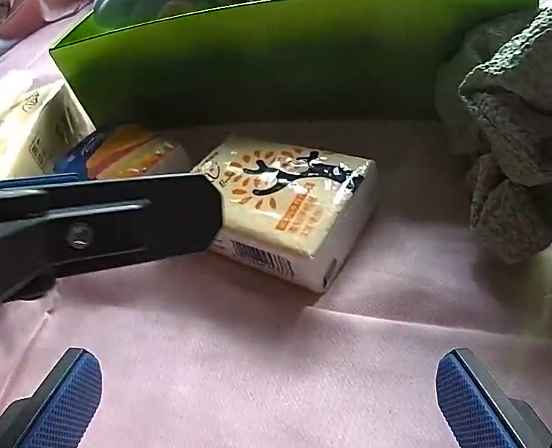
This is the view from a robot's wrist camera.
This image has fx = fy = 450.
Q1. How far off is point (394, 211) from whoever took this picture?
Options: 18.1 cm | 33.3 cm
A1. 18.1 cm

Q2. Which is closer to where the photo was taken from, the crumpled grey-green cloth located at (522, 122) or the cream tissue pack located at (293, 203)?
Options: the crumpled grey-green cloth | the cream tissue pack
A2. the crumpled grey-green cloth

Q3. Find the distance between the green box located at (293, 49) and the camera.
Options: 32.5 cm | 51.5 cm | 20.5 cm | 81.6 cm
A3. 20.5 cm

